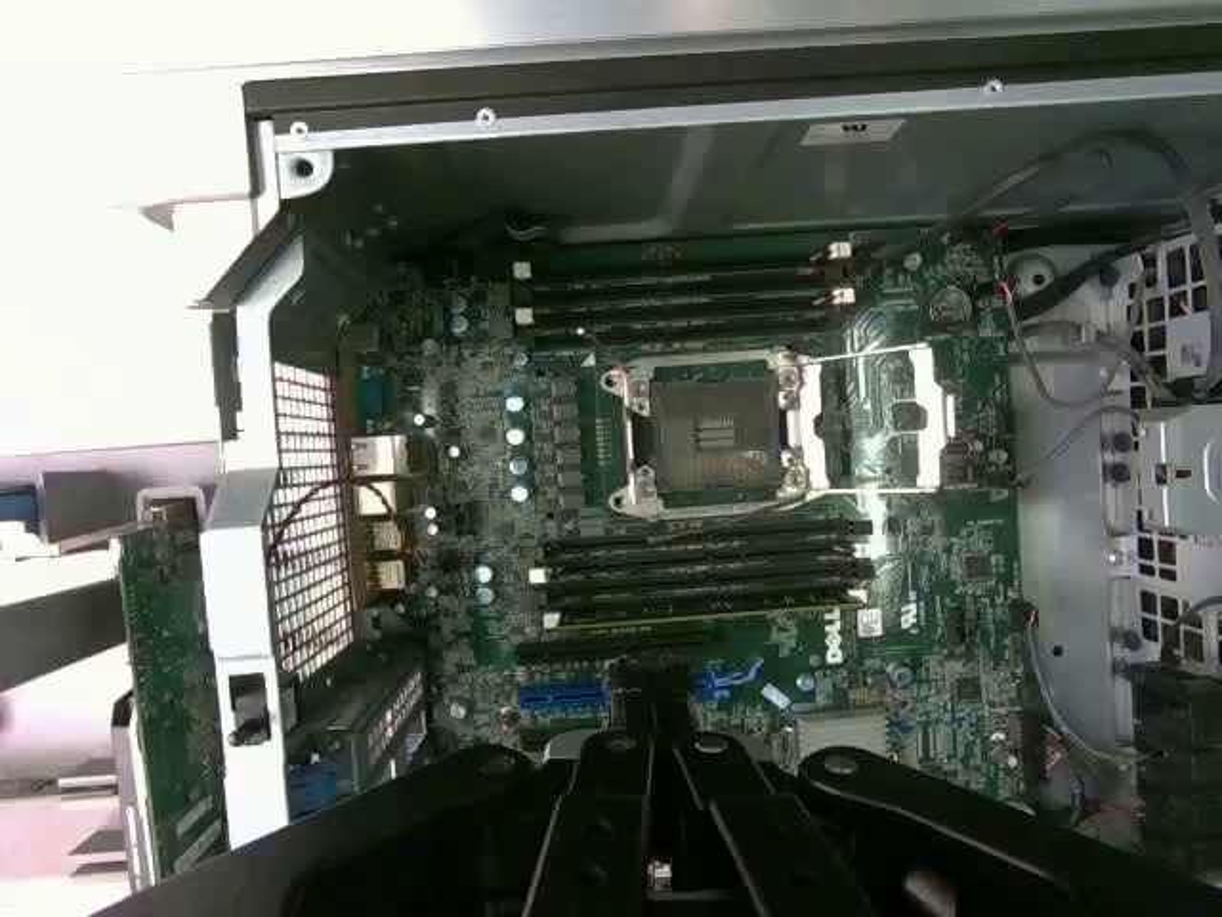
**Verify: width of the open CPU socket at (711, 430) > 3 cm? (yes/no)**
Yes.

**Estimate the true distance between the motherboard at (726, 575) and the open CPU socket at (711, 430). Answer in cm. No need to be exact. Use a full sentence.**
The estimated distance from the open CPU socket at (711, 430) to the motherboard at (726, 575) is 7 cm.

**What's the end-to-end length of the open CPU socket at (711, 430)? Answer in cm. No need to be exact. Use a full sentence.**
The length of the open CPU socket at (711, 430) is about 14 cm.

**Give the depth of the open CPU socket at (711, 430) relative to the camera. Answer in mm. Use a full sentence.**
From the lens, the open CPU socket at (711, 430) is about 349 mm away.

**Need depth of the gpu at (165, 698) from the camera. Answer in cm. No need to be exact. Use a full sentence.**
Seen from the camera, the gpu at (165, 698) lies at a depth of 30 cm.

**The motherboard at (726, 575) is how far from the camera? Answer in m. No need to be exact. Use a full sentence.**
The distance between the lens and the motherboard at (726, 575) is 0.35 m.

